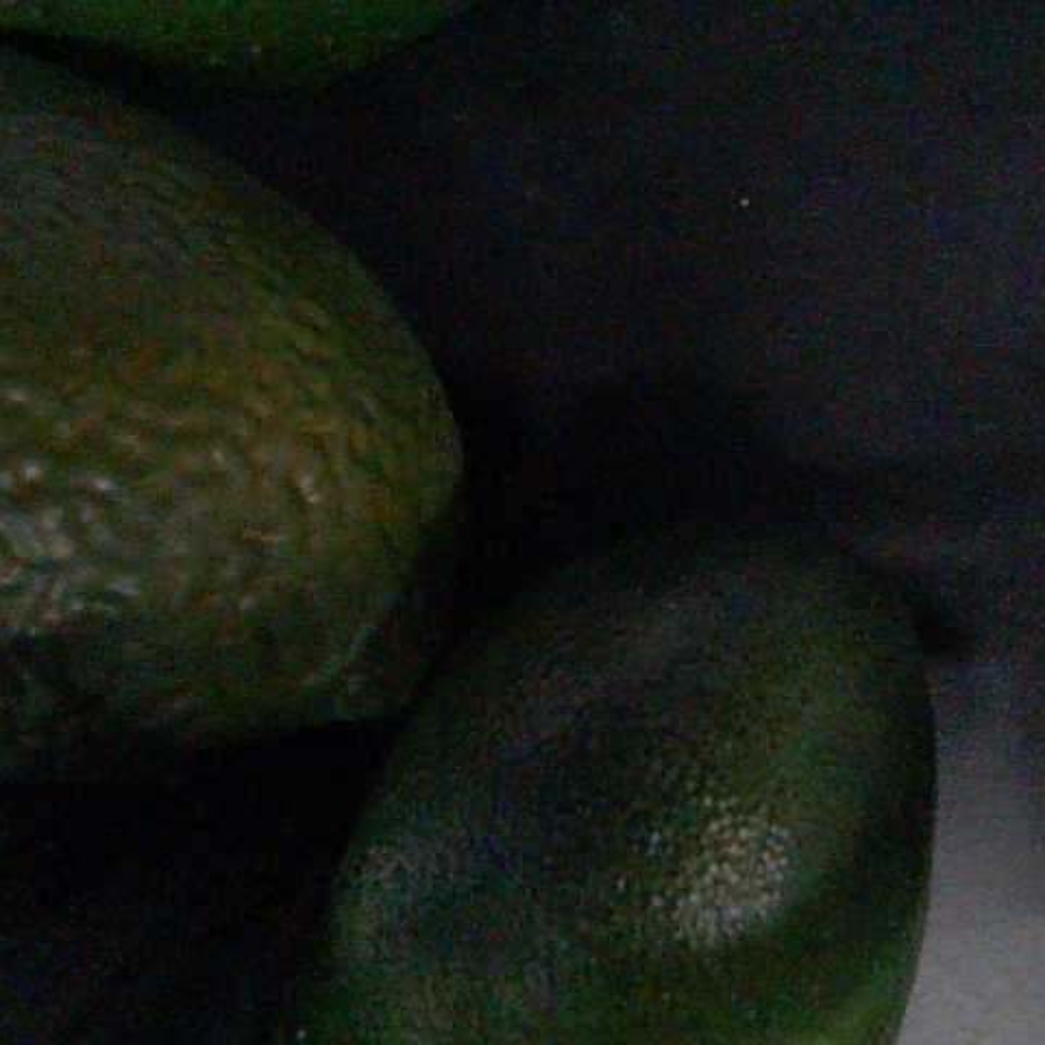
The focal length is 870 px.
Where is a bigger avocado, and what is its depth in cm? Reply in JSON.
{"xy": [146, 412], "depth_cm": 6.5}
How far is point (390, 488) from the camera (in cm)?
7.8
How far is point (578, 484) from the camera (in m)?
0.119
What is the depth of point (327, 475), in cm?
7.3
